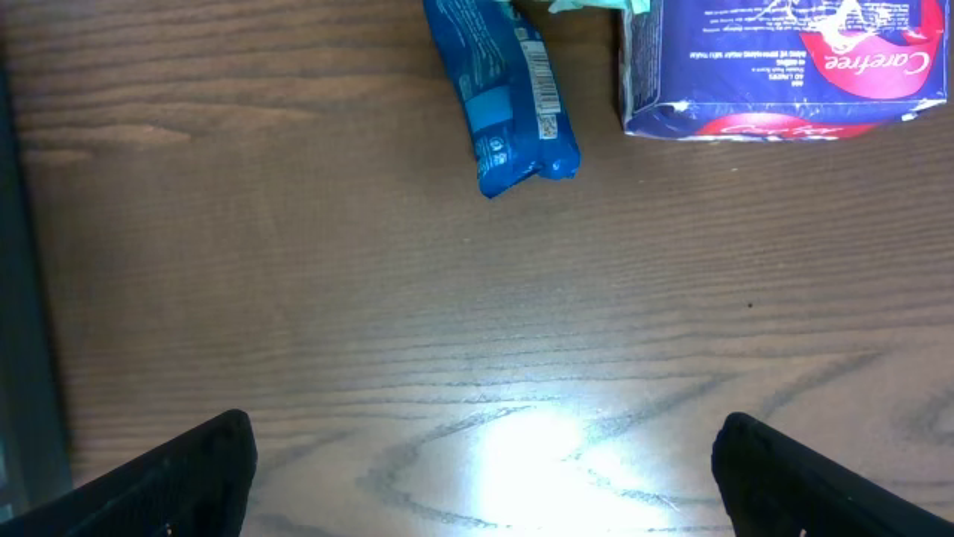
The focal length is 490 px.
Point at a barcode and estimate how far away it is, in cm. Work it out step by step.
Position in the image: (538, 61)
Endpoints: (534, 42), (550, 112)
Span in pixels = √((550 - 534)² + (112 - 42)²) = 72 px
Physical span ≈ 3.5 cm
Depth = focal length · physical span / span in pixels = 490 · 3.5 / 72 = 23.8 cm
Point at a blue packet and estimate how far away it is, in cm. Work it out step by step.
Position in the image: (488, 39)
Endpoints: (460, 100), (550, 72)
Span in pixels = √((550 - 460)² + (100 - 72)²) = 94 px
Physical span ≈ 4.5 cm
Depth = focal length · physical span / span in pixels = 490 · 4.5 / 94 = 23.5 cm
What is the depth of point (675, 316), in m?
0.270
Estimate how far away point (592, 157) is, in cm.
26.7
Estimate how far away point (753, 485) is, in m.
0.083
